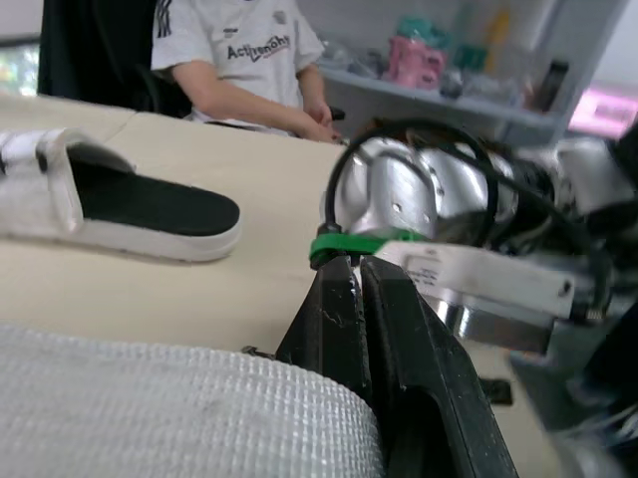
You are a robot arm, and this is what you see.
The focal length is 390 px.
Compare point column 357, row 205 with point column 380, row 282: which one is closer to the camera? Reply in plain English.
Point column 380, row 282.
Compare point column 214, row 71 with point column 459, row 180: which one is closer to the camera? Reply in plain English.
Point column 459, row 180.
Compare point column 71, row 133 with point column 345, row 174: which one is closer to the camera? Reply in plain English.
Point column 345, row 174.
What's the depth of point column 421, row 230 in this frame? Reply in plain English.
Somewhere near 18.0cm.
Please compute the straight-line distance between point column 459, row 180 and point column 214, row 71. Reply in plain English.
88.7cm or so.
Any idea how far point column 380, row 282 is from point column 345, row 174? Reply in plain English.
I'd say 13.2cm.
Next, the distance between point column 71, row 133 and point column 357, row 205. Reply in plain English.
About 22.8cm apart.
